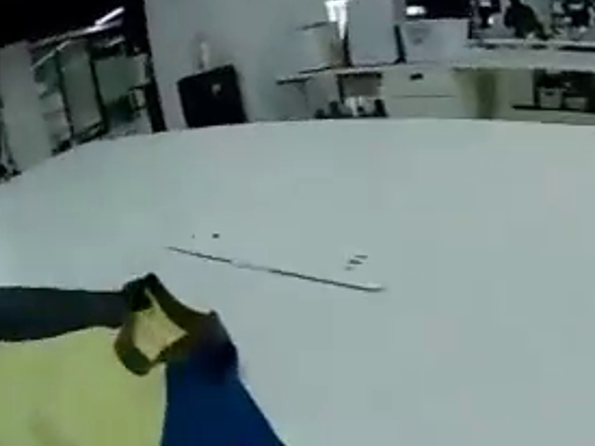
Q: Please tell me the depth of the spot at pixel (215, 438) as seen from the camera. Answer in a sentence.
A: That's 24.4cm.
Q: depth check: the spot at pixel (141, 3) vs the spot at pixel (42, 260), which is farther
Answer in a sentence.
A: The spot at pixel (141, 3) lies farther out.
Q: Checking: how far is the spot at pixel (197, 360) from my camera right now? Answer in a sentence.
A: I'd estimate 31.3cm.
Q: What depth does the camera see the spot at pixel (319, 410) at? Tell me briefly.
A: Depth: 25.2cm.
